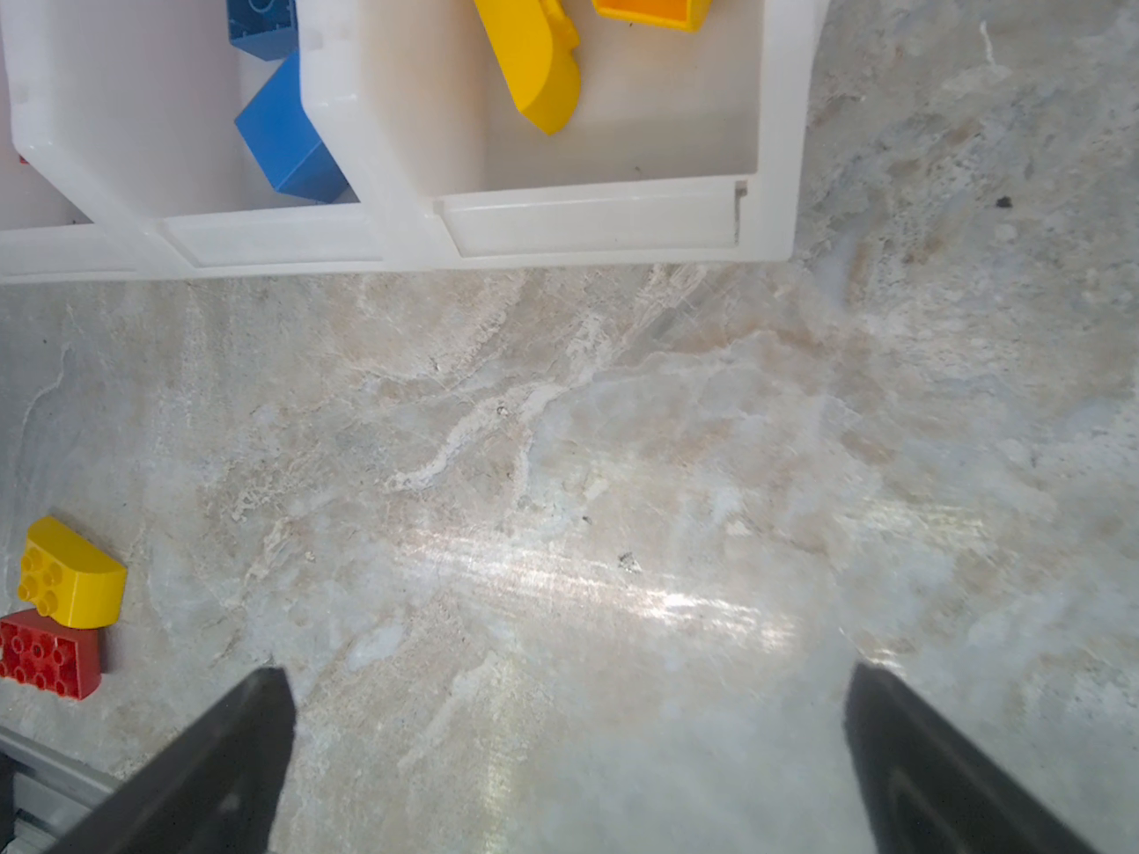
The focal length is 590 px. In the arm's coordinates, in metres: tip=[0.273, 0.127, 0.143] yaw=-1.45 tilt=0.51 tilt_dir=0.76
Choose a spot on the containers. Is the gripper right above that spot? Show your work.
Containers: at (592, 229)
Going straight down, the gripper lands at: (678, 485)
Gap right in the picture ≈ -0.021 m
Gap up in the picture ≈ 0.083 m
Picture right, in the arm's axes = (cos(yaw), sin(yaw)) = (cos(-1.45), sin(-1.45)) = (0.121, -0.993)
Picture up, in the arm's axes = (-sin(yaw), cos(yaw)) = (0.993, 0.121)
Move = gap right × picture right + gap up × picture up = -0.021 × (0.121, -0.993) + 0.083 × (0.993, 0.121) = (0.080, 0.031) m
Target = tip + move = (0.273, 0.127) + (0.080, 0.031) = (0.353, 0.158) m
Length of the move = √(0.080² + 0.031²) = 0.086 m
Lined up (within 0.02 m)? 0.086 ≥ 0.02, so no
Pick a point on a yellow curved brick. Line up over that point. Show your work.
Yellow curved brick: at (71, 572)
Going straight down, the gripper lands at: (678, 485)
Gap right in the picture ≈ -0.307 m
Gap up in the picture ≈ -0.064 m
Picture right, in the arm's axes = (cos(yaw), sin(yaw)) = (cos(-1.45), sin(-1.45)) = (0.121, -0.993)
Picture up, in the arm's axes = (-sin(yaw), cos(yaw)) = (0.993, 0.121)
Move = gap right × picture right + gap up × picture up = -0.307 × (0.121, -0.993) + (-0.064) × (0.993, 0.121) = (-0.101, 0.297) m
Target = tip + move = (0.273, 0.127) + (-0.101, 0.297) = (0.172, 0.424) m
Length of the move = √((-0.101)² + 0.297²) = 0.314 m
Lined up before moving (within 0.02 m)? 0.314 ≥ 0.02, so no
